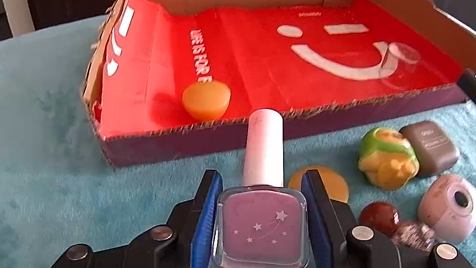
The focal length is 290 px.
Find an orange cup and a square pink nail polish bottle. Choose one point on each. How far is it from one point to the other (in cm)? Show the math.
Orange cup: at (206, 100), depth ~ 21.6 cm
Square pink nail polish bottle: at (260, 236), depth ~ 9.2 cm
Offset across the image ~ 6.5 cm
Depth offset = 21.6 - 9.2 = 12.4 cm
Straight-line distance = sqrt(offset across the image**2 + depth offset**2) = sqrt(6.5**2 + 12.4**2) = 14.0 cm
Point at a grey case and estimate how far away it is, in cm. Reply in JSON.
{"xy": [431, 148], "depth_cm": 18.9}
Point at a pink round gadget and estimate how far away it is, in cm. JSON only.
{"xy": [450, 208], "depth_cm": 14.3}
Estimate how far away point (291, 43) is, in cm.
32.5
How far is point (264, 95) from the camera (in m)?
0.25
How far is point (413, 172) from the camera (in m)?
0.16
